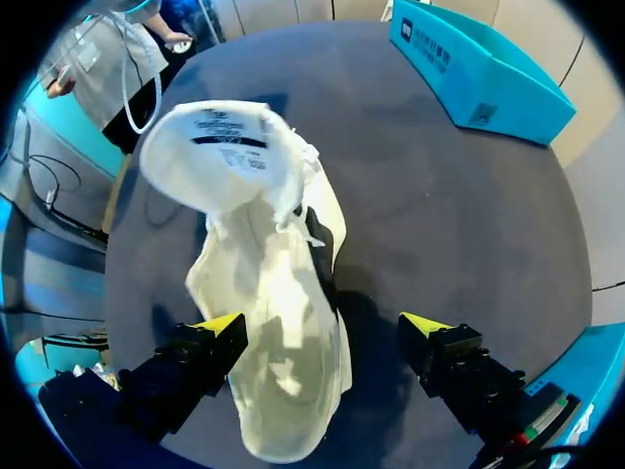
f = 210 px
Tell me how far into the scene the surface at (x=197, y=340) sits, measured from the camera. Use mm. Approx. 67 millimetres
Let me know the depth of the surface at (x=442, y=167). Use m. Approx. 0.224 metres
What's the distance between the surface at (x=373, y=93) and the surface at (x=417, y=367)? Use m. Approx. 0.355 metres
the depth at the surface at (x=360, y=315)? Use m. Approx. 0.191 metres
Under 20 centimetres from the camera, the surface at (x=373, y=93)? No
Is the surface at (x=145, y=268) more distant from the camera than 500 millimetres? No
